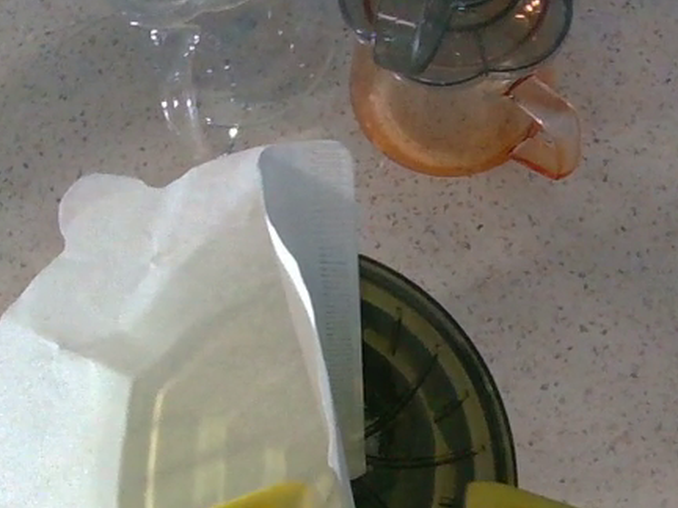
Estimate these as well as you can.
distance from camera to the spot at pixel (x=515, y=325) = 297 millimetres.
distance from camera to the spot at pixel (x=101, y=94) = 364 millimetres.
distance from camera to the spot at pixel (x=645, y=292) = 291 millimetres.
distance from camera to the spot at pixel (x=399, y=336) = 146 millimetres.
